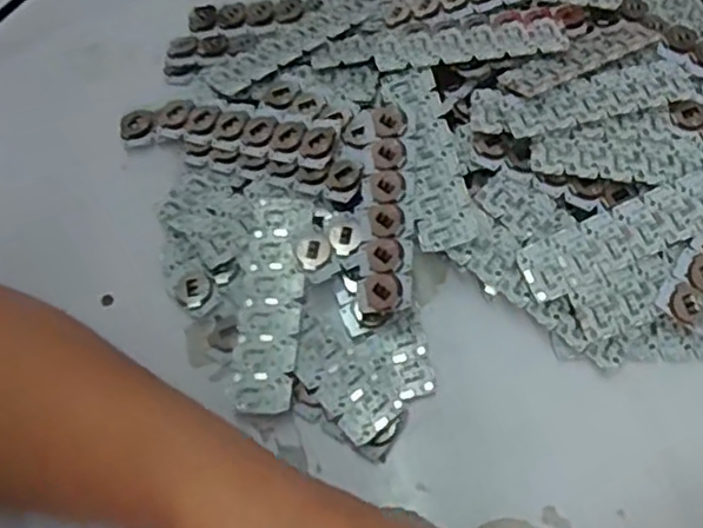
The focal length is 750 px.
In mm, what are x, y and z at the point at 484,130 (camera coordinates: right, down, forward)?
(71, -72, 393)

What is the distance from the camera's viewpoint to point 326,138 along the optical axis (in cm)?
40.5

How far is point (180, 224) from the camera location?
42.1 centimetres

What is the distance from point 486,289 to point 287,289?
10.2 centimetres

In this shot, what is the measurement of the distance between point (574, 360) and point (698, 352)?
0.213 feet

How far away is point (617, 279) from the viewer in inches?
14.30

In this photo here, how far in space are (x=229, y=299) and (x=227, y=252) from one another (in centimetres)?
2.4

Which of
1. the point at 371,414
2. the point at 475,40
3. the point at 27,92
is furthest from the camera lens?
the point at 27,92

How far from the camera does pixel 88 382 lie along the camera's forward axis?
0.34 m

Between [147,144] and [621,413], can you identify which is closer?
[621,413]

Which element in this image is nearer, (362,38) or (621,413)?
(621,413)

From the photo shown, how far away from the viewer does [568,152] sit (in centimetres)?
38.1

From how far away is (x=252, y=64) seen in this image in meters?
0.45

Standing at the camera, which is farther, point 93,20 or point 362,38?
point 93,20

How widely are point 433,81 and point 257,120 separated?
0.10 metres

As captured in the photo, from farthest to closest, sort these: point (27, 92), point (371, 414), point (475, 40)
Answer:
point (27, 92), point (475, 40), point (371, 414)

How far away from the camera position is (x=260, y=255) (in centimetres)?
39.9

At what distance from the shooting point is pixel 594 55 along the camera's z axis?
0.40m

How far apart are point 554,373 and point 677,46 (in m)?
0.20

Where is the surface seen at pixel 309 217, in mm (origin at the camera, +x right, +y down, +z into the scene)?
(-21, -25, 402)

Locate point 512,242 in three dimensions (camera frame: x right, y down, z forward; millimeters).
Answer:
(83, -11, 379)

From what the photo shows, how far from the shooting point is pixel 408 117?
396 mm

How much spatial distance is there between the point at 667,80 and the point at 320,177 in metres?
0.20
